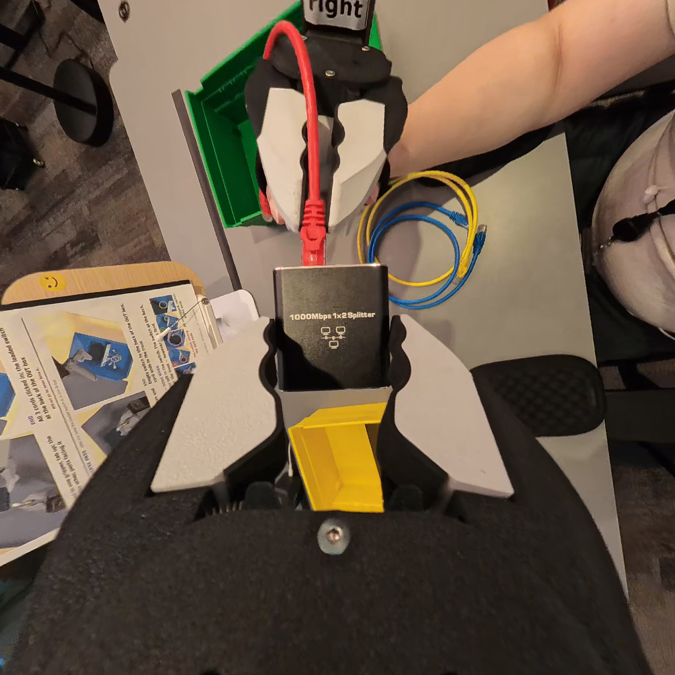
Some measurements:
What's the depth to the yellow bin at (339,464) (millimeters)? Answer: Close to 625 mm.
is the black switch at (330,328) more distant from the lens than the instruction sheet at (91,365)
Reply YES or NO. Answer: NO
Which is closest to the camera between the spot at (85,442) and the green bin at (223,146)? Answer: the spot at (85,442)
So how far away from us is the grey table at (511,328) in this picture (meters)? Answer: Close to 0.438 m.
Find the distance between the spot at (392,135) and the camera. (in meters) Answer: 0.152 m, roughly.
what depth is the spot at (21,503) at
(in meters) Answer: The camera is 0.335 m from the spot at (21,503).
